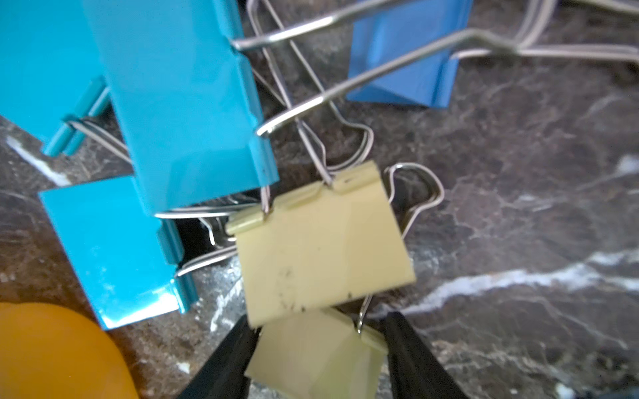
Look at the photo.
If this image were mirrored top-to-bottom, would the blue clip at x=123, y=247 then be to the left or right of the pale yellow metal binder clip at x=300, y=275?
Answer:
Left
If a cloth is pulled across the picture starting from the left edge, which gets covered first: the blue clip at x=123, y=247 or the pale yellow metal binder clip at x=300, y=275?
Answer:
The blue clip
